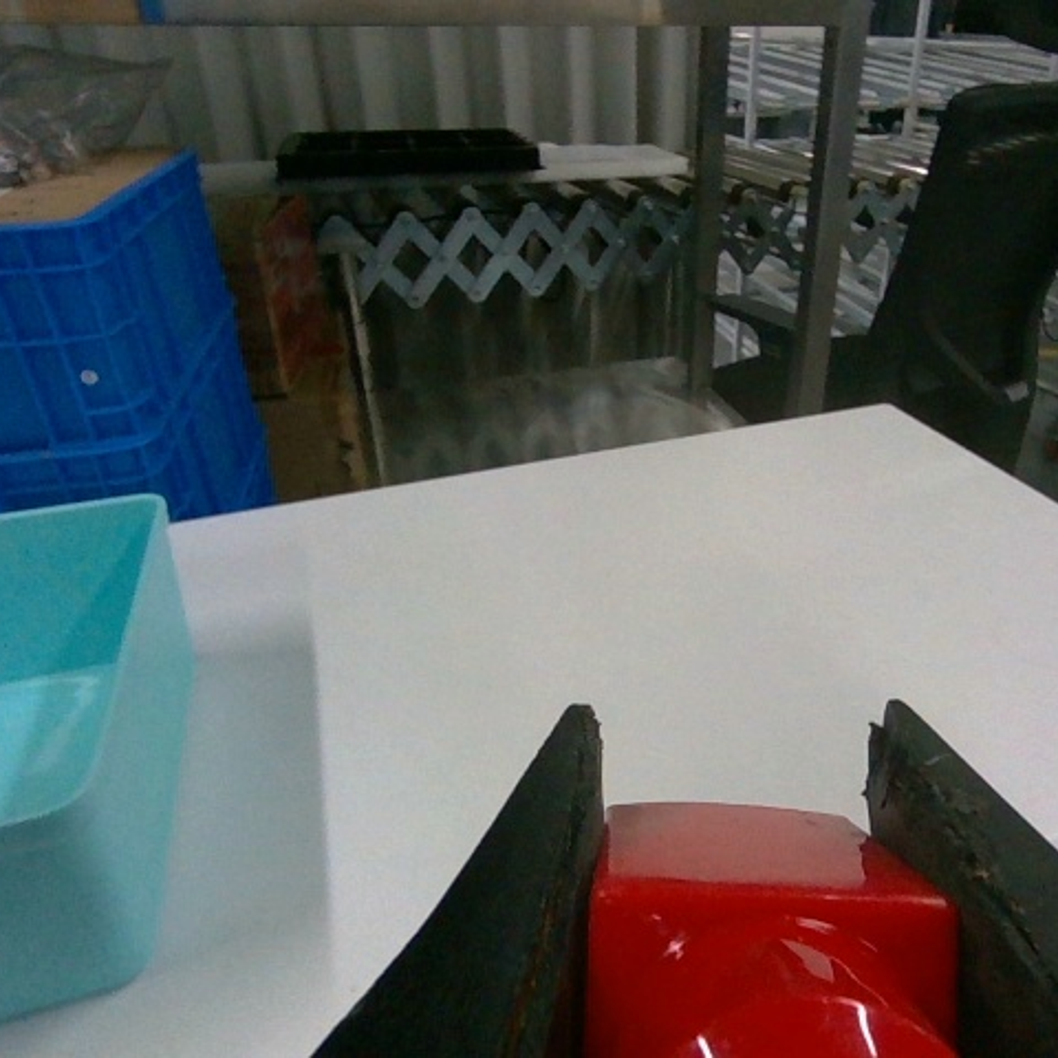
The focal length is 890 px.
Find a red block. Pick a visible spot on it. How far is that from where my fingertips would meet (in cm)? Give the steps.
Where the fingertips would meet: pixel (729, 751), depth ≈ 10.1 cm
Red block: pixel (772, 937), depth ≈ 7.1 cm
Ahead = object depth - fingertip depth = 7.1 - 10.1 = -3.0 cm
Right of the fingertips ≈ 0.1 cm
Down from the fingertips ≈ 0.8 cm
Distance = sqrt(ahead^2 + right^2 + down^2) = sqrt((-3.0)^2 + 0.1^2 + 0.8^2) = 3.1 cm
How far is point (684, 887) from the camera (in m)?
0.074
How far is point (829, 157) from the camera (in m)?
1.073
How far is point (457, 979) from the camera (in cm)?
6.3
